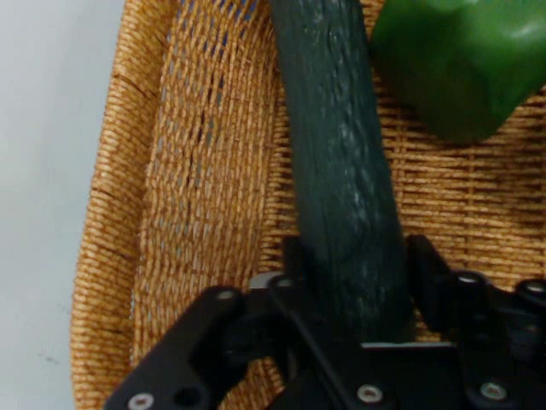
further back: the cucumber located at x=342, y=172 or pixel x=525, y=379: The cucumber located at x=342, y=172.
